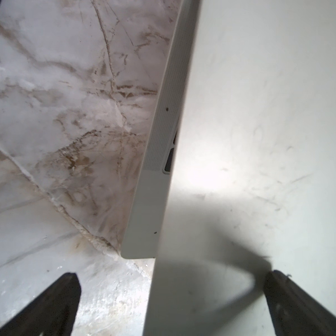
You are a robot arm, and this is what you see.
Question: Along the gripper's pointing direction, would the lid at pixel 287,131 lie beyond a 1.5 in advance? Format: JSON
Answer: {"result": false}

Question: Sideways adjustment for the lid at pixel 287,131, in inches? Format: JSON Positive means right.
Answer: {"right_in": 1.9}

